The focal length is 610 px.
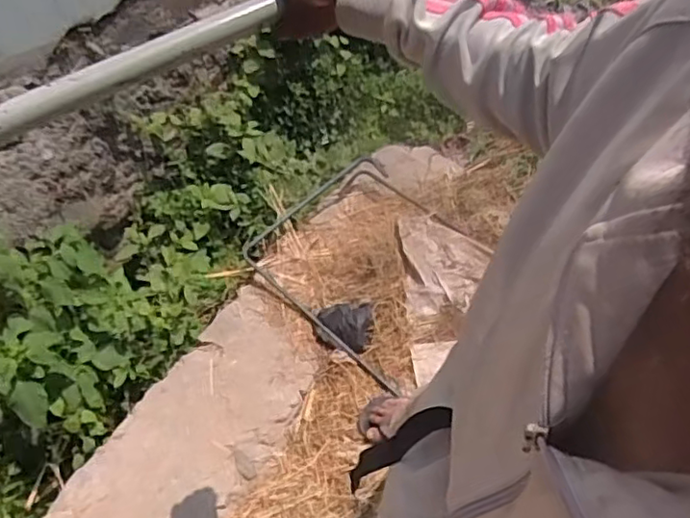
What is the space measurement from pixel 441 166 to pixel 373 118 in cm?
76.0

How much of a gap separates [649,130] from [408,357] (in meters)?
1.340

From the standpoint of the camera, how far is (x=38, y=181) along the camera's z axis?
1.792m

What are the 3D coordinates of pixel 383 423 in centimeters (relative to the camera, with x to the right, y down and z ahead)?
(9.1, 38.6, 143.3)

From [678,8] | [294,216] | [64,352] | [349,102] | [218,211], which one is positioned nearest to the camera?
[678,8]

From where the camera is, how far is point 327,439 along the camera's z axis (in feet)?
4.785

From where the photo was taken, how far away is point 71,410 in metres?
1.651

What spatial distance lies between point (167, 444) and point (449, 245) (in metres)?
0.920

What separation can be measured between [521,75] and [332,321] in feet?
3.855

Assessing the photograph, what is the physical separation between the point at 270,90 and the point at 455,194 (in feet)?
3.391

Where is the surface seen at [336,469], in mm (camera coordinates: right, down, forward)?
(-20, 486, 1409)

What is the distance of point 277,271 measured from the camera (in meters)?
1.790

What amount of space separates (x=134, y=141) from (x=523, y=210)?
1.965 m

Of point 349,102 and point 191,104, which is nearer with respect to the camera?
point 191,104

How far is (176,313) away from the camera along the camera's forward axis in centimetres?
175.2

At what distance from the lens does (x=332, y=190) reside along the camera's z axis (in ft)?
6.545

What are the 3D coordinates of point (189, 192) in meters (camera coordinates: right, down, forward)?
(-0.549, -0.236, 2.153)

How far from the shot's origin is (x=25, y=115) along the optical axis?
0.529 metres

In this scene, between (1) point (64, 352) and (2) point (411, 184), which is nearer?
(1) point (64, 352)

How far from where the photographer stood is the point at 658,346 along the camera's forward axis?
20.1 centimetres

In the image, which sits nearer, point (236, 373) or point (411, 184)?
point (236, 373)

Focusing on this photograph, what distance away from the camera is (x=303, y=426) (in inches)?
58.21

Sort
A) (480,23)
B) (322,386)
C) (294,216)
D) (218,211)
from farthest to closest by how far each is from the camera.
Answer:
1. (218,211)
2. (294,216)
3. (322,386)
4. (480,23)
